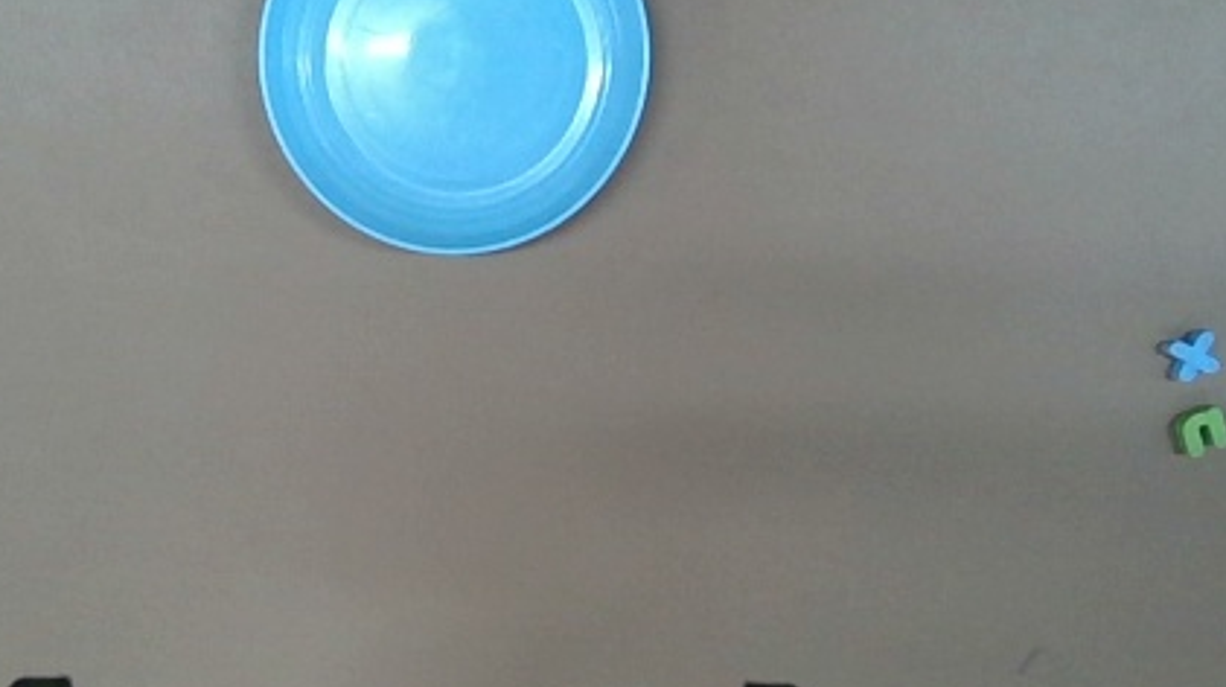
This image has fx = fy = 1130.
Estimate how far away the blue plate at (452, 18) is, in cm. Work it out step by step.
Physical size: about 19.8 cm
Edge pixels: (260, 55), (647, 55)
Size in the image = 647 - 260 = 387 px
Distance = focal length * physical size / size in the image = 1130 * 19.8 / 387 = 57.8 cm
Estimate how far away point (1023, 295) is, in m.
0.62
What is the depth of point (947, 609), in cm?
64.8
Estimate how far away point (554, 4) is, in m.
0.59
